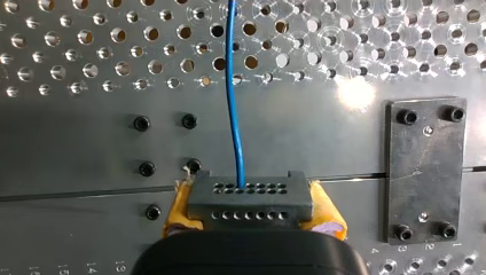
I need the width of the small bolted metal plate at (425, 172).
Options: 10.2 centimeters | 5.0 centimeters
5.0 centimeters
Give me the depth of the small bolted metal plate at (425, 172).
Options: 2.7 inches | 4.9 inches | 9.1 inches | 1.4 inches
9.1 inches
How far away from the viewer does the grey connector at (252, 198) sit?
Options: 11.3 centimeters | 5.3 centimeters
11.3 centimeters
